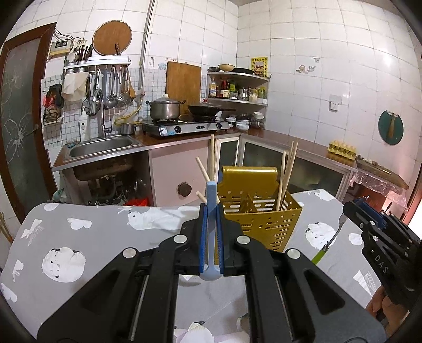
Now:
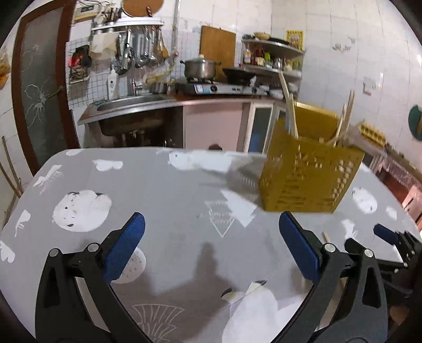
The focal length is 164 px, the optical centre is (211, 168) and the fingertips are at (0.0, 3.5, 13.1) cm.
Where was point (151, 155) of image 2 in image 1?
[113, 214]
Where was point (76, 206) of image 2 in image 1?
[59, 261]
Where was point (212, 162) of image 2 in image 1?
[164, 220]
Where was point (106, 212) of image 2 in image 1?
[82, 267]
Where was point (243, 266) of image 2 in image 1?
[185, 310]
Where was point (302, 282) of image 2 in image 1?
[237, 322]
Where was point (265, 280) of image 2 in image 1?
[204, 321]
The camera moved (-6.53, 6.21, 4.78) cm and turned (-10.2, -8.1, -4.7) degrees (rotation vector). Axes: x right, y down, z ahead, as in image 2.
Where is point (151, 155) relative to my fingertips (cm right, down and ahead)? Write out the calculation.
Same point in image 1: (113, 214)
Lens distortion: too large to triangulate
Depth by eye ≈ 34.6 cm
Right of the camera ≈ -13.3 cm
Down from the camera ≈ -2.8 cm
From the fingertips = (right, down, depth) - fingertips = (-13.3, -2.8, 34.6) - (0.0, 3.5, 13.1) = (-13.3, -6.3, 21.5) cm
Is that point where the fingertips would close? no
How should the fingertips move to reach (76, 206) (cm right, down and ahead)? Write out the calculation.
Same point in image 1: (59, 261)
Lens distortion: too large to triangulate
Depth by eye ≈ 19.9 cm
Right of the camera ≈ -22.6 cm
Down from the camera ≈ 6.5 cm
From the fingertips = (right, down, depth) - fingertips = (-22.6, 6.5, 19.9) - (0.0, 3.5, 13.1) = (-22.6, 3.0, 6.8) cm
Is that point where the fingertips would close? no
